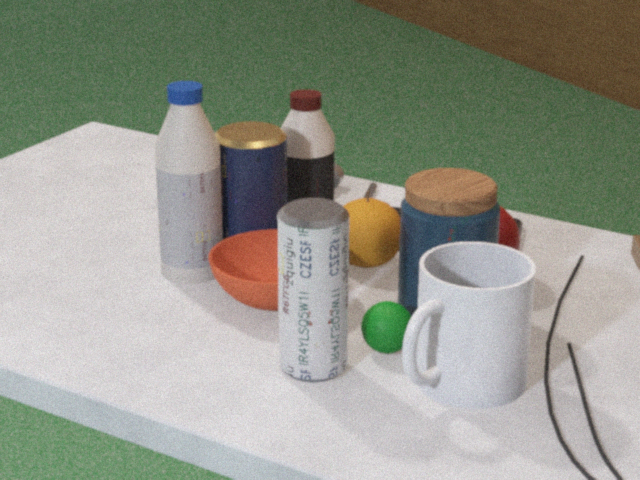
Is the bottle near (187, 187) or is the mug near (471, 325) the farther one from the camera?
The bottle lies farther out.
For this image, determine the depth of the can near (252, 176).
The depth is 110.7 centimeters.
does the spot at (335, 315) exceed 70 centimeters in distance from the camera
Yes
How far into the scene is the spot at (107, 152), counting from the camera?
The spot at (107, 152) sits about 143.4 centimeters away.
